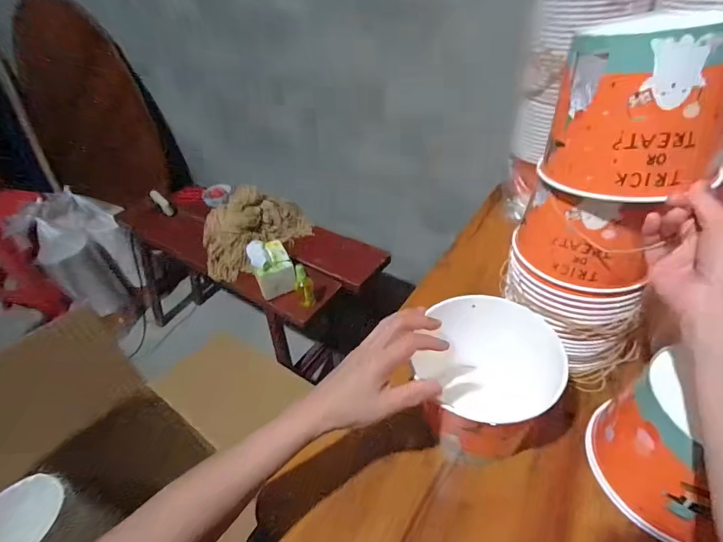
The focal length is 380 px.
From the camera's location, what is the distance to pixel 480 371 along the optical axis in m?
0.543

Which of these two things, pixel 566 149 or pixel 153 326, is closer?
pixel 566 149

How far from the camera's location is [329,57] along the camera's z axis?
3.241ft

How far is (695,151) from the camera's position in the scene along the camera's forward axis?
32.5cm

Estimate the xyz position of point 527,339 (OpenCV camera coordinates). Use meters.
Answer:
(0.230, 0.095, 0.525)

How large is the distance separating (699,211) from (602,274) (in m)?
0.113

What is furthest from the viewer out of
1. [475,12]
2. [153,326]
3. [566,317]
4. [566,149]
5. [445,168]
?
[153,326]

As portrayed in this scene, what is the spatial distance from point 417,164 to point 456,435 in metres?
0.779

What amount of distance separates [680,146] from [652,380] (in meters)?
0.213

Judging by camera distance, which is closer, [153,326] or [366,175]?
[366,175]

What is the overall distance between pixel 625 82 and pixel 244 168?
104.7 cm

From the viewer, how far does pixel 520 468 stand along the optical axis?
1.431ft

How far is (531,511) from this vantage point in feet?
1.317

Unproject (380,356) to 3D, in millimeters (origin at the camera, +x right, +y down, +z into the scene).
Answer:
(18, 81, 361)

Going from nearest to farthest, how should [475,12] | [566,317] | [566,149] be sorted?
[566,149] < [566,317] < [475,12]

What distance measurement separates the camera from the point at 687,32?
0.287m

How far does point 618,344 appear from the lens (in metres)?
0.491

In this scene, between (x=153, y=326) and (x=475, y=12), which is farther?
(x=153, y=326)

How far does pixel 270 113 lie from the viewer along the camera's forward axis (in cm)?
111.4

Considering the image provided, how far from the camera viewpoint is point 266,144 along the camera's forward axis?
1138mm

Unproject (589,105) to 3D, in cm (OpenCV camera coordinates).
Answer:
(20.7, -15.1, 34.4)

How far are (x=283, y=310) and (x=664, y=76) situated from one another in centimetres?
84.9

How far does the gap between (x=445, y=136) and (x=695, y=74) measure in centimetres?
74.1
